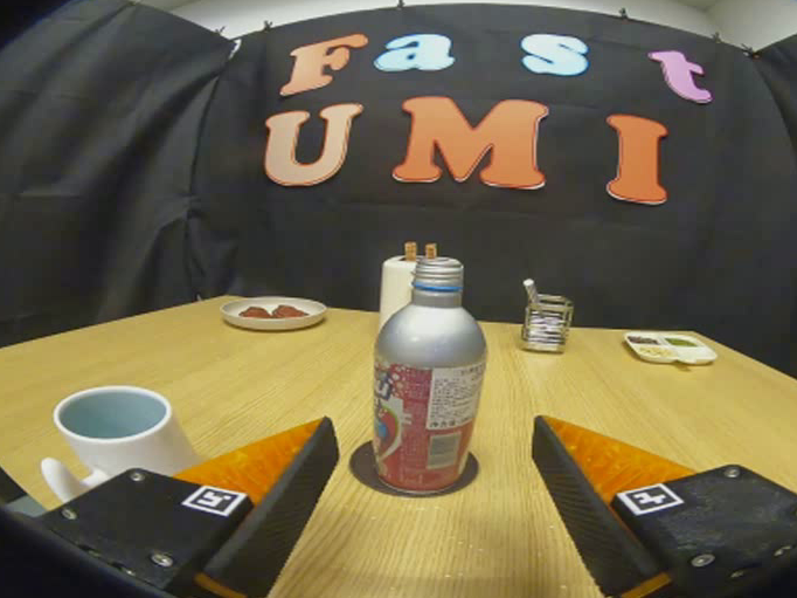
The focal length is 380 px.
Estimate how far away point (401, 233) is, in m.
0.884
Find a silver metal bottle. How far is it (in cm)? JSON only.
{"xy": [429, 383], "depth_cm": 21.9}
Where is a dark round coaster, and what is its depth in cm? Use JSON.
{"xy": [365, 469], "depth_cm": 26.1}
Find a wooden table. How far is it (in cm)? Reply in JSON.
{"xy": [393, 558], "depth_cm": 15.9}
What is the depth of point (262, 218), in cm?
95.2
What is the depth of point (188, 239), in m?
0.936
